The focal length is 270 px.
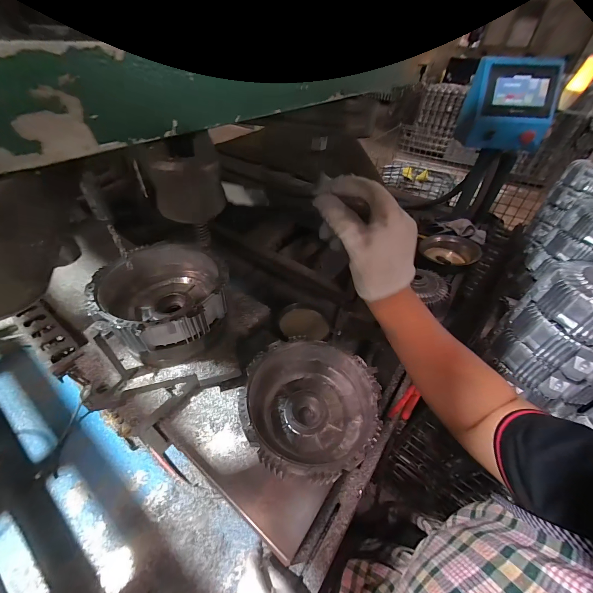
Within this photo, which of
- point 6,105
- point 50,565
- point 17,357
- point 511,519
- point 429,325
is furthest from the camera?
point 17,357

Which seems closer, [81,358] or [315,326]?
[81,358]

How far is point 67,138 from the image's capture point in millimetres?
106

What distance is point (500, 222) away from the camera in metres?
1.373

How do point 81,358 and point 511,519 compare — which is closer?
point 511,519

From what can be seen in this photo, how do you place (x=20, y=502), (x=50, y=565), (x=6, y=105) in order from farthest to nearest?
(x=20, y=502)
(x=50, y=565)
(x=6, y=105)

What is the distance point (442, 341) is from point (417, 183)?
1627 millimetres

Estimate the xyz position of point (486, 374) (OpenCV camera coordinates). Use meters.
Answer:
(0.215, 0.088, 0.306)

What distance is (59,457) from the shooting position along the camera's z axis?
1.717 feet

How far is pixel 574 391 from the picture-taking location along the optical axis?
48.4 cm

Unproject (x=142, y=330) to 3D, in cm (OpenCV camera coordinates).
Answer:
(-19.7, 4.4, 34.7)

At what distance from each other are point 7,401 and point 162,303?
48.0cm

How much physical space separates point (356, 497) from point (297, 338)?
288mm

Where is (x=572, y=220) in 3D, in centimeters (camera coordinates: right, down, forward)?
(66.9, -18.5, 65.6)

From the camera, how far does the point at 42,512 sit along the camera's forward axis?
465 mm

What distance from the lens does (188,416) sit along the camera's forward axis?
43.7 centimetres

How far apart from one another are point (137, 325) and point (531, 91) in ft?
3.832

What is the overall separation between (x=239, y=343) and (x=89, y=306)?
0.248 meters

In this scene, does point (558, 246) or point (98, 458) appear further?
point (558, 246)

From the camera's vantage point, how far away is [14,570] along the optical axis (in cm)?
41.3

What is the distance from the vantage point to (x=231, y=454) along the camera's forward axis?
40.1 cm

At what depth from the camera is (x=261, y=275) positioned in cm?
94.7

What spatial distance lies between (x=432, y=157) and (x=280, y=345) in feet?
7.372
